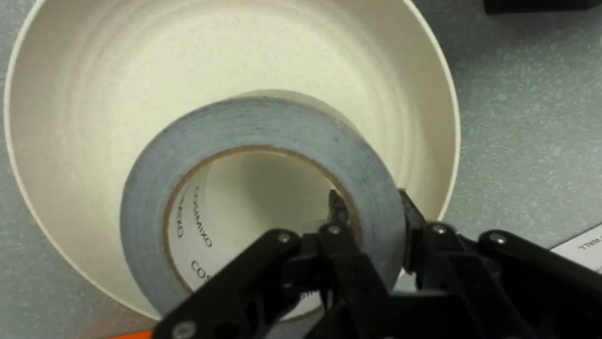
Operator: What's the distance from my viewpoint to the spot at (x=525, y=54)? Give it in meters. Just the number.
Robot: 0.209
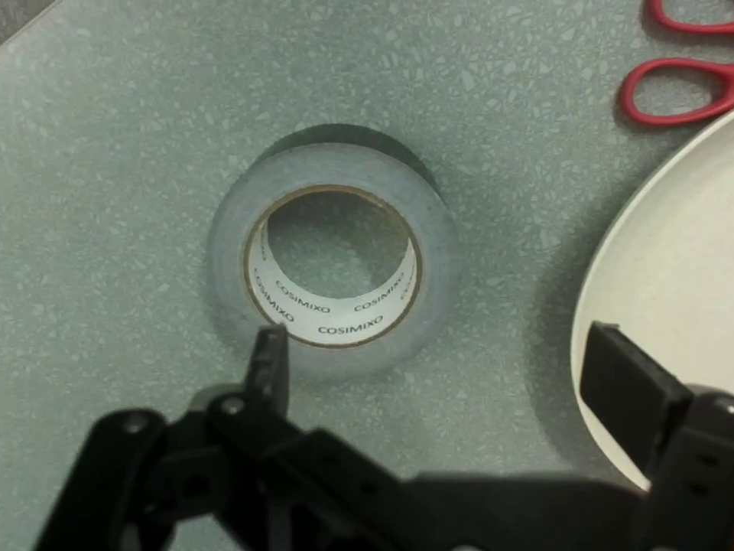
Operator: What's the distance from my viewpoint to the spot at (x=74, y=147)? Give it in meters. Just the number.
Robot: 0.285
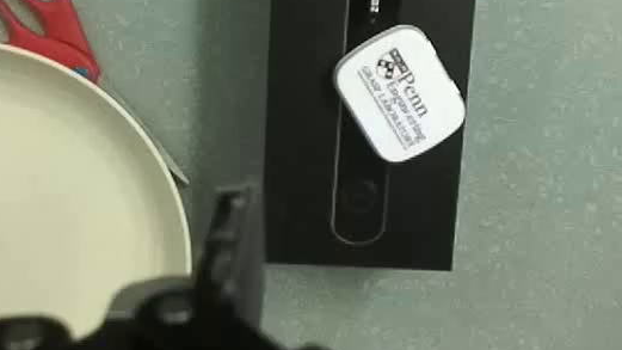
Operator: What's the distance from my viewpoint to the spot at (x=61, y=336)? Give it in meters. Just the number.
Robot: 0.112
